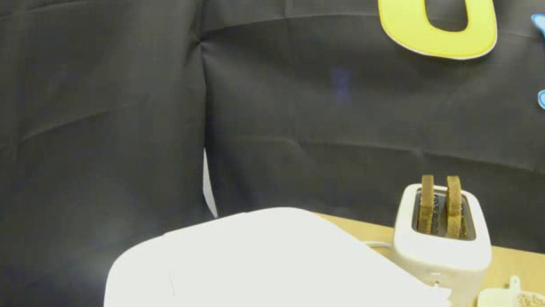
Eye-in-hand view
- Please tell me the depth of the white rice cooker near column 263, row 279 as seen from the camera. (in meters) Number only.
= 0.191
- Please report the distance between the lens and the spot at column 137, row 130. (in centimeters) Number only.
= 73.2
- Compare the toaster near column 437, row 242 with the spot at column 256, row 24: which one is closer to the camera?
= toaster near column 437, row 242
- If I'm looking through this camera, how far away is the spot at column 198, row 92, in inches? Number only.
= 34.4
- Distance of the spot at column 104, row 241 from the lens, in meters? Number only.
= 0.671
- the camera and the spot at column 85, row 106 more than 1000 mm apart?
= No
